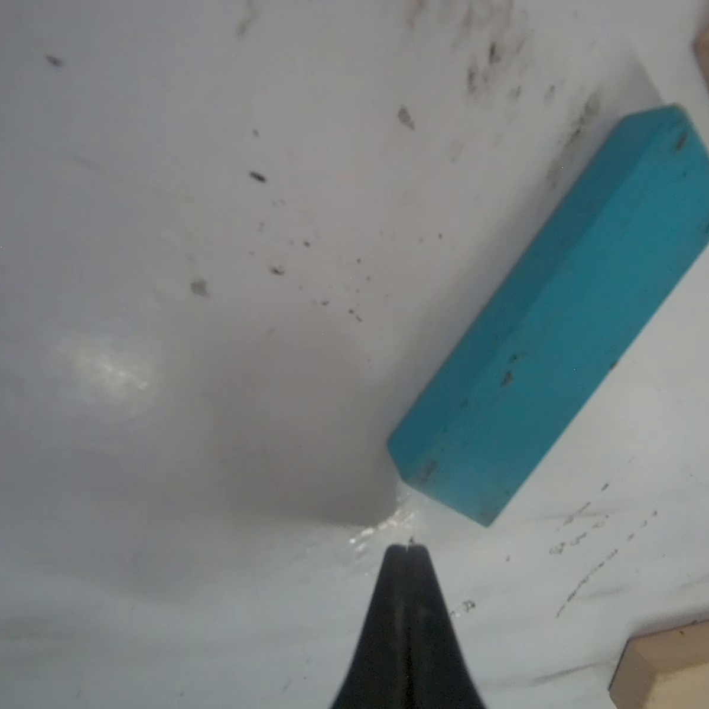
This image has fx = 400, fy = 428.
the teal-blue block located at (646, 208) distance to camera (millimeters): 80
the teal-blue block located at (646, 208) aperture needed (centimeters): 3.1
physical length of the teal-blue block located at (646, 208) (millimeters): 88
